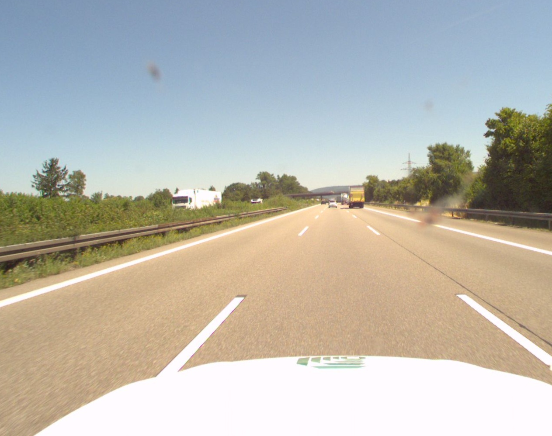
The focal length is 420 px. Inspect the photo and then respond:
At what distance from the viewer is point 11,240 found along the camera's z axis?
960 centimetres

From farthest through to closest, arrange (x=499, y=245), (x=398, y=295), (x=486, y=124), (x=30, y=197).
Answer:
(x=30, y=197)
(x=486, y=124)
(x=499, y=245)
(x=398, y=295)

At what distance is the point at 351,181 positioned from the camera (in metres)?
73.0

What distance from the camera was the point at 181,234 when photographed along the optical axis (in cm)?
1781

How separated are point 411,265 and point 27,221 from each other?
1006 cm

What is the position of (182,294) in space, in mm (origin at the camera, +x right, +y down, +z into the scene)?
(-1484, 1221, 7259)

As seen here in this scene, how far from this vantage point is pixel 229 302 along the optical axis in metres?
6.54

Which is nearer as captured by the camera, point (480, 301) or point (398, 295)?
point (480, 301)

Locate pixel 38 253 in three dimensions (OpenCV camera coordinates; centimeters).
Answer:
(-516, 73, 1013)

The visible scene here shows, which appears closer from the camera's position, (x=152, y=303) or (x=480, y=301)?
(x=480, y=301)

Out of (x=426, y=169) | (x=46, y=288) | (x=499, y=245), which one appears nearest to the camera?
(x=46, y=288)

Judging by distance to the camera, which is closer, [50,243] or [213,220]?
[50,243]

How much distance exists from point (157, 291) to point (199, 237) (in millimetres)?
11492

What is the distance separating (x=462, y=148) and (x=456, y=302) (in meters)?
45.5

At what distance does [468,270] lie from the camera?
27.6 ft

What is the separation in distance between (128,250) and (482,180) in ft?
96.4

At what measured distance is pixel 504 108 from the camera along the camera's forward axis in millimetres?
29619

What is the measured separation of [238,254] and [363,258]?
3698 millimetres

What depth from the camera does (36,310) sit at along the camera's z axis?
21.7 feet

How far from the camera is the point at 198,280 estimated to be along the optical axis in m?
8.49

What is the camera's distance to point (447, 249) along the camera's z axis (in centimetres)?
1208

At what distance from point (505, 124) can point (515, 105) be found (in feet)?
6.91

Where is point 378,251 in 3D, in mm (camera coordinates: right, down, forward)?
(3019, 954, 12135)
